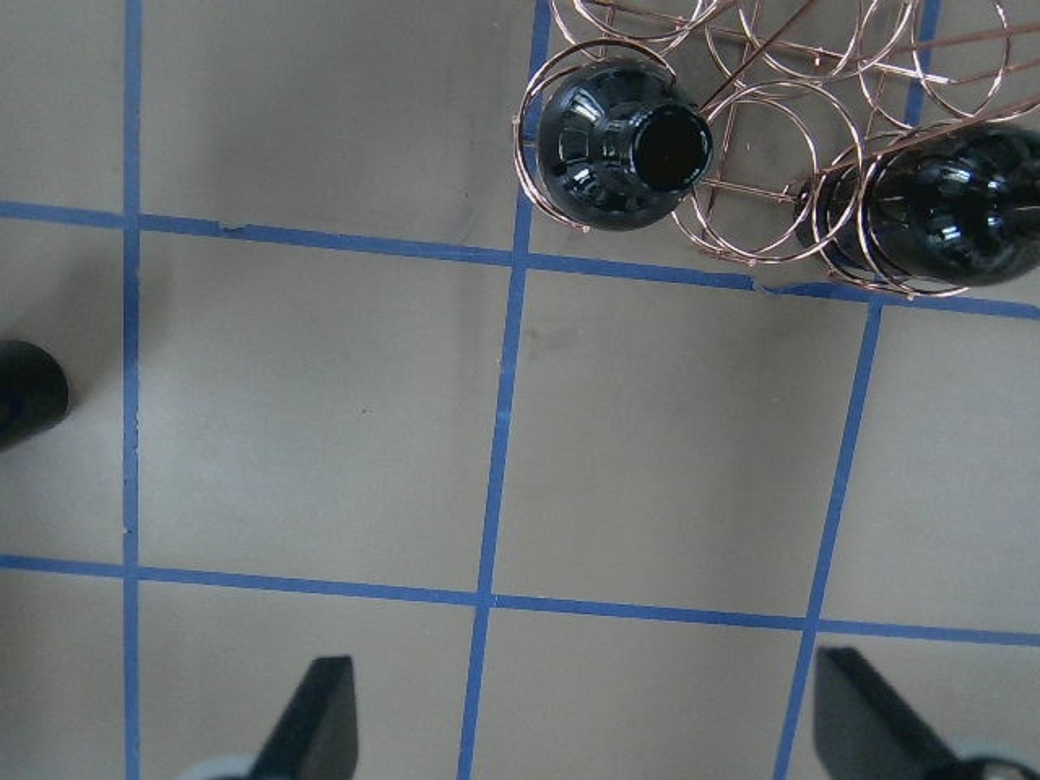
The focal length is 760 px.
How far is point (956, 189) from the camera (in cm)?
32.3
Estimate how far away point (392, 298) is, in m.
0.488
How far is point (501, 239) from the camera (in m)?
0.482
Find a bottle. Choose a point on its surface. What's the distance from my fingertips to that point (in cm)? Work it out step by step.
Where the fingertips would meet: pixel (578, 662), depth ≈ 16.0 cm
Bottle: pixel (623, 138), depth ≈ 23.9 cm
Forward = object depth - fingertip depth = 23.9 - 16.0 = 7.9 cm
Right of the fingertips ≈ 2.0 cm
Down from the fingertips ≈ -13.7 cm
Total distance = sqrt(forward^2 + right^2 + down^2) = sqrt(7.9^2 + 2.0^2 + (-13.7)^2) = 15.9 cm
